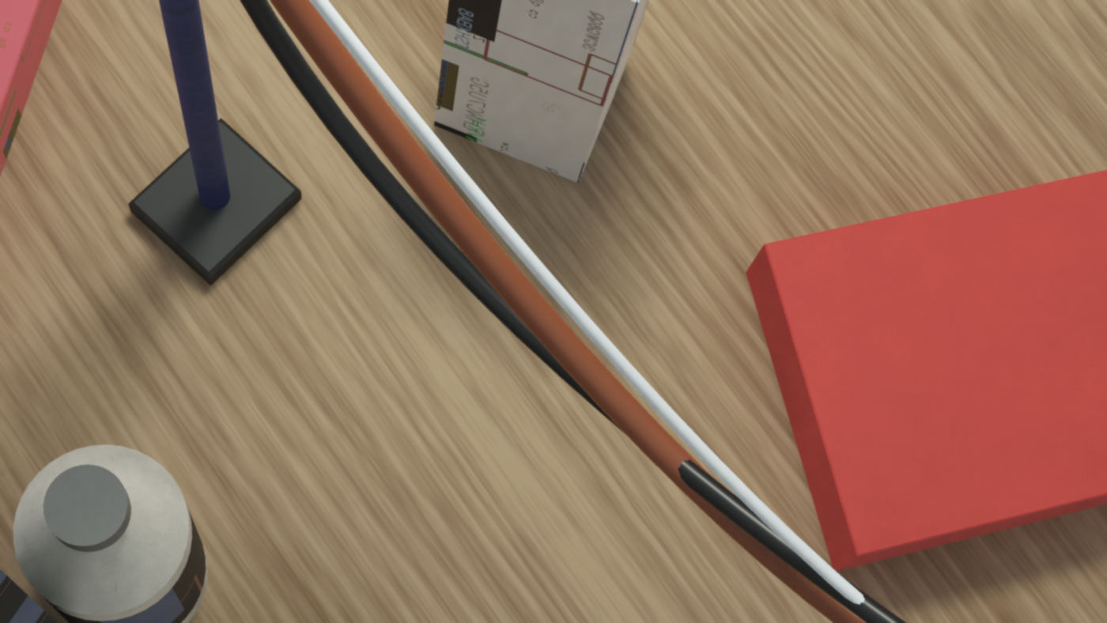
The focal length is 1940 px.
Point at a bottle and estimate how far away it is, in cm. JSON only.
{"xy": [111, 539], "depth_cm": 70.3}
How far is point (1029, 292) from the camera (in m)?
0.889
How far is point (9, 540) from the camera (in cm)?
85.3
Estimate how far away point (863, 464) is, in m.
0.857
